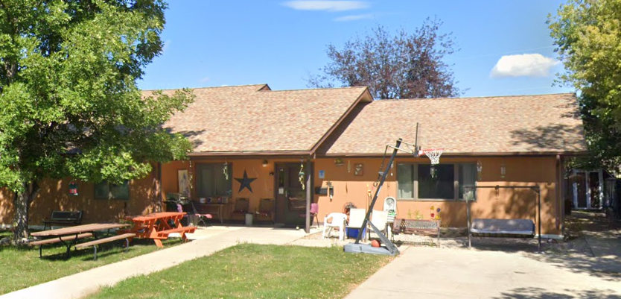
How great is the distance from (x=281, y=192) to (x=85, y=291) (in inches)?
375

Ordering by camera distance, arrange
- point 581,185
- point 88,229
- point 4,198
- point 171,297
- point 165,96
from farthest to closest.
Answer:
point 581,185
point 4,198
point 165,96
point 88,229
point 171,297

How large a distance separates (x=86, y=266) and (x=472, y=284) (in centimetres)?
734

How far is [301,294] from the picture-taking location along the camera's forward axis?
8.39m

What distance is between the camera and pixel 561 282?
9508 mm

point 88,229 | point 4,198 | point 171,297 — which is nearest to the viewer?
point 171,297

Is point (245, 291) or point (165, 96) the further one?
point (165, 96)

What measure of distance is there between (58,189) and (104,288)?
11324 mm

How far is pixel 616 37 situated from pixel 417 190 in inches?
261

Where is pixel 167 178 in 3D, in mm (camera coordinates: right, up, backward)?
(-4781, -969, -17922)

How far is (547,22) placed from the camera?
21.8 m

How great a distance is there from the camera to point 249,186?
18.0 metres

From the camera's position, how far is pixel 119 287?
28.6 feet

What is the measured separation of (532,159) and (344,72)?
25675mm

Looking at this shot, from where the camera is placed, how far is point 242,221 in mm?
18250

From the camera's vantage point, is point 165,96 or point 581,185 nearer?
point 165,96

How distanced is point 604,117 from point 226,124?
11747 millimetres

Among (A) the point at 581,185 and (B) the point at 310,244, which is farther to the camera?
(A) the point at 581,185

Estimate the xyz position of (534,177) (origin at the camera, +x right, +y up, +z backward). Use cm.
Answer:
(631, -77, -1511)

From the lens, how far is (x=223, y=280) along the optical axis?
30.6 ft

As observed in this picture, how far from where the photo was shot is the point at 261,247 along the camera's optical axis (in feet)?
42.0

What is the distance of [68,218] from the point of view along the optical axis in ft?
56.1

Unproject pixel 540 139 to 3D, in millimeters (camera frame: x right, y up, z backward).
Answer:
(6597, 278, -15430)
